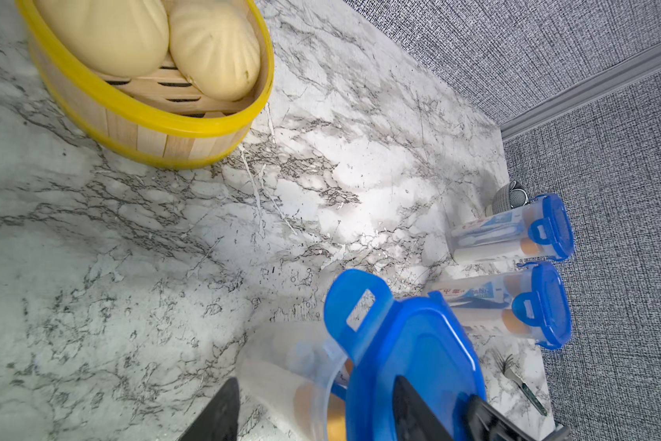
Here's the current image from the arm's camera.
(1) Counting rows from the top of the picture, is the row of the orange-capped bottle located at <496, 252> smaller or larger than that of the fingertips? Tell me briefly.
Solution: The row number is smaller for the orange-capped bottle located at <496, 252>.
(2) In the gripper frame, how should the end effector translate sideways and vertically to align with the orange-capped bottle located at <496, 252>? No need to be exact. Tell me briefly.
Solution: It's 11in right and 4in down in the gripper's frame.
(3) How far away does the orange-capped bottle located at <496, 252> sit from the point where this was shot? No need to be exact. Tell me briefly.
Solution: About 16in.
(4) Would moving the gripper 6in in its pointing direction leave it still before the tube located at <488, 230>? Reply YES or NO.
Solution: YES
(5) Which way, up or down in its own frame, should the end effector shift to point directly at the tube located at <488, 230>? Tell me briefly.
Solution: Move down.
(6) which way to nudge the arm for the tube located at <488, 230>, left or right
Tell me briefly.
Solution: Looks like right.
